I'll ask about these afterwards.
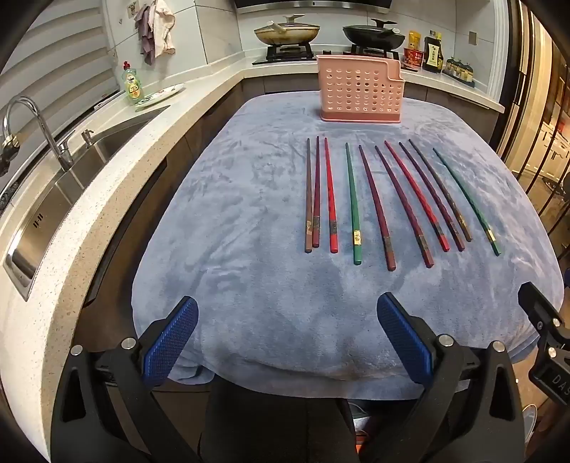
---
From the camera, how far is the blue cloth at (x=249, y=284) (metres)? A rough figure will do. 0.21 metres
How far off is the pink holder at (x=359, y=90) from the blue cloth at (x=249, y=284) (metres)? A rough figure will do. 0.41 metres
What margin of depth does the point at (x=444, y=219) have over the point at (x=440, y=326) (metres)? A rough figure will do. 0.08 metres
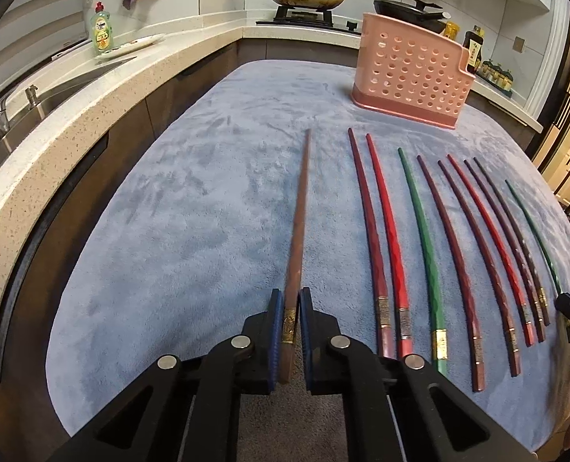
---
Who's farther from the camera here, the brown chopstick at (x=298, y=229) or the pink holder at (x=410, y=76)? The pink holder
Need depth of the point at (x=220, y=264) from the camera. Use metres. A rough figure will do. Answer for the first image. 0.23 metres
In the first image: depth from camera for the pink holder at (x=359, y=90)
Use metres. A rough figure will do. 0.36 metres
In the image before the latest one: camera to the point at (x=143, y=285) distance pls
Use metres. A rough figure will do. 0.22 metres
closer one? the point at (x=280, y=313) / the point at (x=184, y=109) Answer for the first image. The point at (x=280, y=313)
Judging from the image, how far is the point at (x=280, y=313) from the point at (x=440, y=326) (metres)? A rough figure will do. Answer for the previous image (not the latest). 0.16 metres
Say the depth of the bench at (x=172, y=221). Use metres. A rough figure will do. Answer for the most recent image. 0.17 metres
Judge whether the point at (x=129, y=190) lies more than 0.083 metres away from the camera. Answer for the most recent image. Yep
